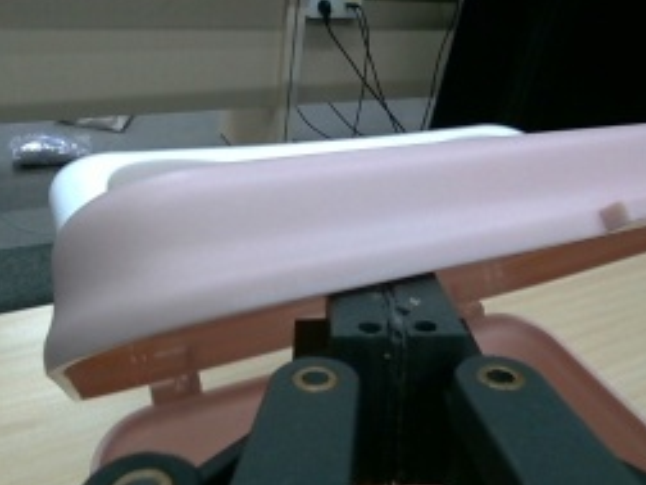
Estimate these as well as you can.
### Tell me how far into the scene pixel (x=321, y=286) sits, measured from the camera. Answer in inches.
3.5 in

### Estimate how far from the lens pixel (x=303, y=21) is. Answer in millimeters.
1502 mm

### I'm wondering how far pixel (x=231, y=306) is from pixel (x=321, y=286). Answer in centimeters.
1.5 cm

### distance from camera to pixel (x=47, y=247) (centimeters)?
150.1 cm

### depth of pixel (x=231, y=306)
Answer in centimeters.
8.4 cm

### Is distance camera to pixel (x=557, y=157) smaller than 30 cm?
yes

